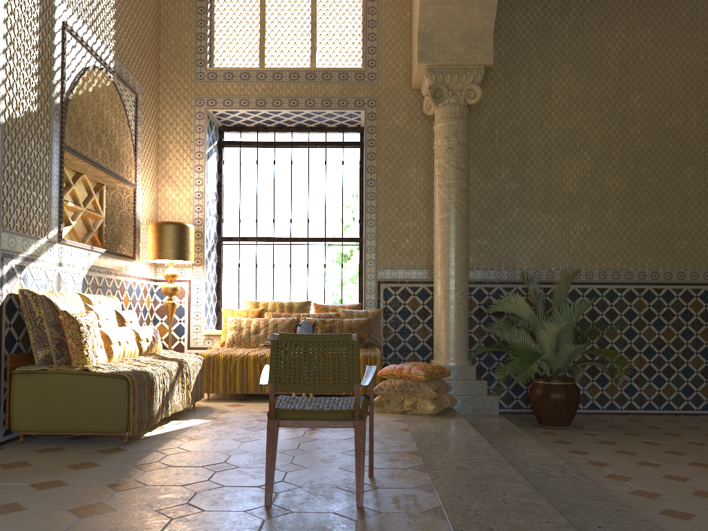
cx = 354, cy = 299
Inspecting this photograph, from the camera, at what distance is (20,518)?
13.0ft

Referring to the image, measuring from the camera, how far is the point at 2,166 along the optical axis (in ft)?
20.2

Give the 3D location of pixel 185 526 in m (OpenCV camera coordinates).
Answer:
(-1.06, 1.43, 3.86)

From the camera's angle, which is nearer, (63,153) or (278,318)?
(63,153)

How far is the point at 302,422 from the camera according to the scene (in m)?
4.50

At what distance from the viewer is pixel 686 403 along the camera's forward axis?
10.7 m

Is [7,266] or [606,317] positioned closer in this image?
[7,266]

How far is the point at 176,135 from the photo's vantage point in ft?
35.7

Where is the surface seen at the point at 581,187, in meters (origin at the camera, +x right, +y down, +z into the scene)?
(4.00, -1.97, 10.79)

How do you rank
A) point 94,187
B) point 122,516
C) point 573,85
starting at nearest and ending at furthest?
1. point 122,516
2. point 94,187
3. point 573,85

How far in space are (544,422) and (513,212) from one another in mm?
3718

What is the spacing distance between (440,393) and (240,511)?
16.5 ft

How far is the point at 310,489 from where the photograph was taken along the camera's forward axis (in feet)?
15.4

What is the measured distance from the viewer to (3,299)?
6.18 m

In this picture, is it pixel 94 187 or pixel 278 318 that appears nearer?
pixel 94 187

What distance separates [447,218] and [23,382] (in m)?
6.47

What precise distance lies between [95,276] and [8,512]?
4.72 metres

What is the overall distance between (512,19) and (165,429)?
9.02 m

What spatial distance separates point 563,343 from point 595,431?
1.55 meters

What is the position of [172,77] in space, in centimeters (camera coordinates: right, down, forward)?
(-323, -395, 1091)

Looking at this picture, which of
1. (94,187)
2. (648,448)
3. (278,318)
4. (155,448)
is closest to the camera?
(155,448)

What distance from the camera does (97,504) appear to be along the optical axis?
429cm

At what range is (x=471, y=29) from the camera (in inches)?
383
